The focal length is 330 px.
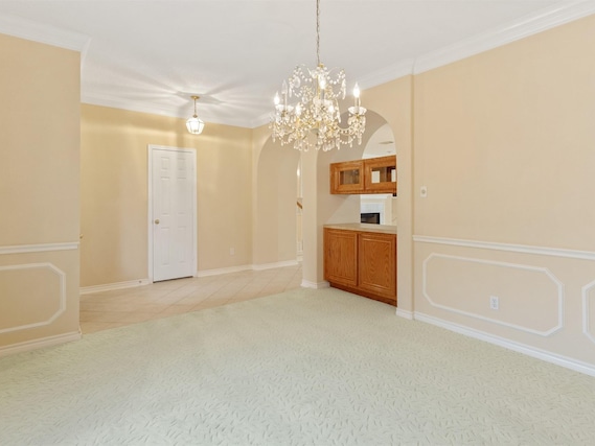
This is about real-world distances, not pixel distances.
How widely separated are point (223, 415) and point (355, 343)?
139cm

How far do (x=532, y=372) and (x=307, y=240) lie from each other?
3.17m

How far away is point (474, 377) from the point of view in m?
2.37

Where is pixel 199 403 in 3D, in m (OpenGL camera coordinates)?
(-0.61, -1.14, -2.12)

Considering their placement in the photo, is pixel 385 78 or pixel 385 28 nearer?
pixel 385 28

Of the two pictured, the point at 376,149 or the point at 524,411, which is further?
the point at 376,149

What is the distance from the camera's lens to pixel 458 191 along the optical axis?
10.5ft

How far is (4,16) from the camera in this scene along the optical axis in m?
2.80

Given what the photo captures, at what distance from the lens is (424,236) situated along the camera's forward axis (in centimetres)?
349

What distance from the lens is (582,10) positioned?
2.35 meters

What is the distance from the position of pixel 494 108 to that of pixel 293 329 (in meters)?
2.80

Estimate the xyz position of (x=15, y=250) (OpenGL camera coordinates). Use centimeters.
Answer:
(-237, -23, -291)

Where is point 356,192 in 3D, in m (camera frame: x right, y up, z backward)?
(0.82, 0.42, -4.60)

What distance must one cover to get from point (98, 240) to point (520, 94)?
5.35 meters

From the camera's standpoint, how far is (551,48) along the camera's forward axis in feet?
8.34

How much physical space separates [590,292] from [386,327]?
1698 millimetres

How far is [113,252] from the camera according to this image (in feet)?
16.4

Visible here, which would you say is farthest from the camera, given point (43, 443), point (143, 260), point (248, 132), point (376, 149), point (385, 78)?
point (376, 149)

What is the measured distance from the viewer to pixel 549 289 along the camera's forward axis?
8.48 ft

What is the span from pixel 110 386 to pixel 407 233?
2.99 m

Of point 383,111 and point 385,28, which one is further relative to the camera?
point 383,111

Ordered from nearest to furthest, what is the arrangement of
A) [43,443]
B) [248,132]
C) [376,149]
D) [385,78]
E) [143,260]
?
[43,443]
[385,78]
[143,260]
[248,132]
[376,149]

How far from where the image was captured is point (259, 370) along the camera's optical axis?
99.8 inches
